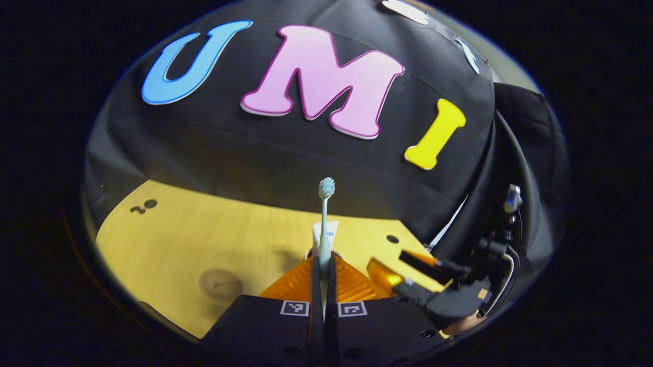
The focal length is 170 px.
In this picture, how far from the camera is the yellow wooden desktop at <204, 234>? about 31.2 centimeters
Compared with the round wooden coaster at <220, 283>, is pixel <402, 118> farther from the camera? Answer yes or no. yes
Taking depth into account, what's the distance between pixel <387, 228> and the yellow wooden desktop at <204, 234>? about 63.6 centimeters
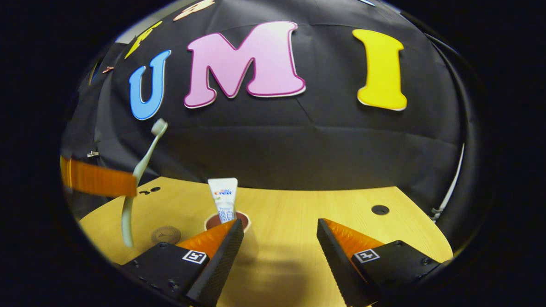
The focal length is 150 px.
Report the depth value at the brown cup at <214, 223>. about 21.5 centimeters
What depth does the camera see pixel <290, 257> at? about 20.8 centimeters
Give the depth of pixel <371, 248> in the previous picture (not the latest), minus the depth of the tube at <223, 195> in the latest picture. 25.8 centimeters
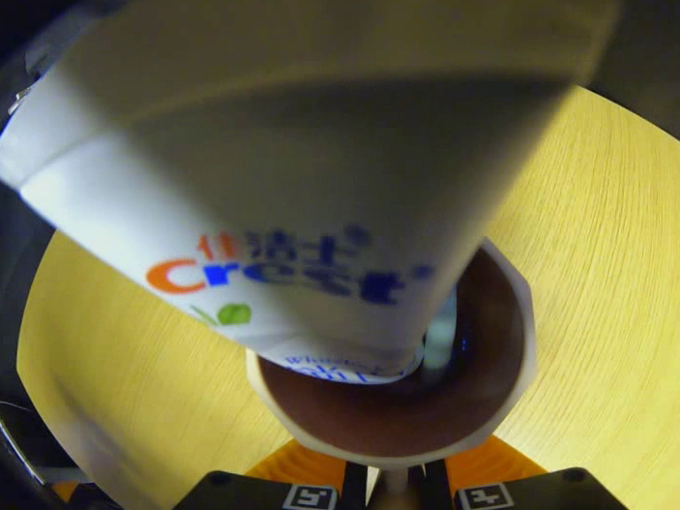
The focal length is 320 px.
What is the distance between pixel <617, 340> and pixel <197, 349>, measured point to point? about 34.3 centimeters
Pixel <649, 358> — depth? about 11.7 centimeters
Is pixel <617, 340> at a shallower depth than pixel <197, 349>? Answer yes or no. yes
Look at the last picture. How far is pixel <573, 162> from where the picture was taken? about 17.8 centimeters
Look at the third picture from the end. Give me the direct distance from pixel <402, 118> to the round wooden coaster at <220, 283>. about 64.6 centimeters
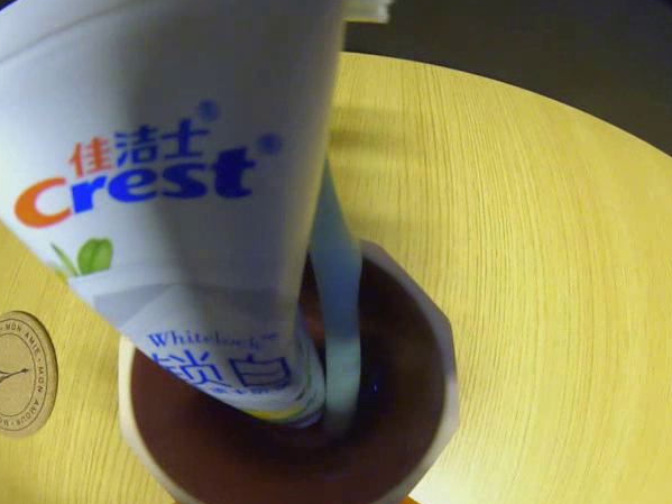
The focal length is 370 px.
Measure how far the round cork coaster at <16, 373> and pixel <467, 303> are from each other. about 27.4 centimeters
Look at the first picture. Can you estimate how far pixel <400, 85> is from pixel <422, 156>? about 27.9 centimeters
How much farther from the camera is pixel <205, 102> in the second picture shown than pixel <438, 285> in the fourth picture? 20.9 centimeters
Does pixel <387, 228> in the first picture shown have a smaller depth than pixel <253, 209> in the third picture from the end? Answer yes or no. no
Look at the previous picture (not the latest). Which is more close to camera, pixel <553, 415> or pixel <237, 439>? pixel <553, 415>
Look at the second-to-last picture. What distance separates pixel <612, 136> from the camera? about 17.6 centimeters
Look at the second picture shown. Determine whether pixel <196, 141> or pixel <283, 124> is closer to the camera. pixel <283, 124>
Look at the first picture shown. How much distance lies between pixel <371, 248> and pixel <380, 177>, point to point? about 26.0 centimeters
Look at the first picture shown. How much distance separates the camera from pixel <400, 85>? about 34.4 centimeters
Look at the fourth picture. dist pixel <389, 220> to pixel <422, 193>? about 2.9 centimeters
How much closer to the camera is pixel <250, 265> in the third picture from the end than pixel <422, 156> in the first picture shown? 29.6 centimeters
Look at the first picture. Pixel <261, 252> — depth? about 33.9 centimeters
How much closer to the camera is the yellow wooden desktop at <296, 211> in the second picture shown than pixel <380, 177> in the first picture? 15.0 centimeters
